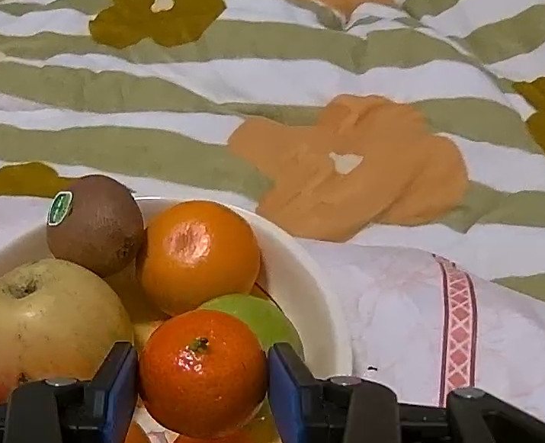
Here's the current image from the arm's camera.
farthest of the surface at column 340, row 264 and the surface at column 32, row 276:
the surface at column 340, row 264
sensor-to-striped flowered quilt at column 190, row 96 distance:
754 millimetres
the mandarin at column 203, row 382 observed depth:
125 millimetres
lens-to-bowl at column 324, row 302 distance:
255 millimetres
